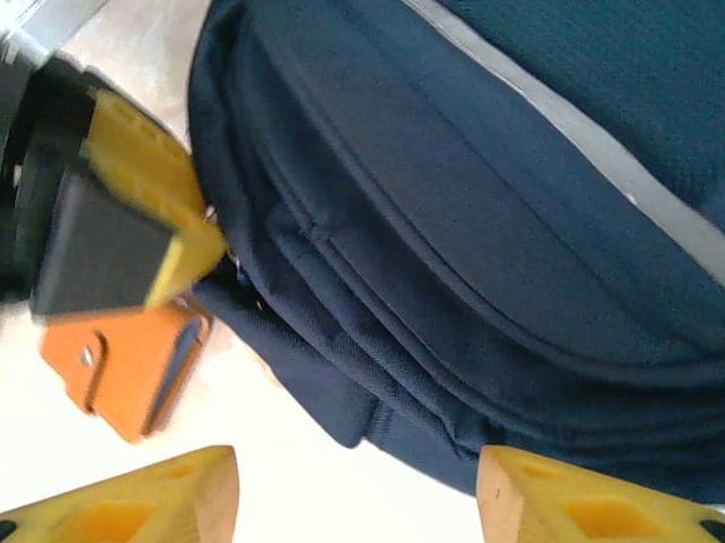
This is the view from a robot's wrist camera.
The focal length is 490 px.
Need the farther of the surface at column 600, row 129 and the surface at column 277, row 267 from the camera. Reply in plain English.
The surface at column 277, row 267 is deeper.

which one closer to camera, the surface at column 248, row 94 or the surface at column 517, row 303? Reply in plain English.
The nearer one is the surface at column 517, row 303.

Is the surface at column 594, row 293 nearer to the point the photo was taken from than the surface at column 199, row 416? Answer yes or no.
yes

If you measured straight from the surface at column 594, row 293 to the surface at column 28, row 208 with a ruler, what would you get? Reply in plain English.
Roughly 16.5 cm.

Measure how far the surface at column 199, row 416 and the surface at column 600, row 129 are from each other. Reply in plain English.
Looks like 22.0 cm.

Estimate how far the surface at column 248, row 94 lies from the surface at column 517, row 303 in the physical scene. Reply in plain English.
Around 13.3 cm, point to point.

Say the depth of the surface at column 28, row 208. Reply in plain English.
About 14.3 cm from the camera.

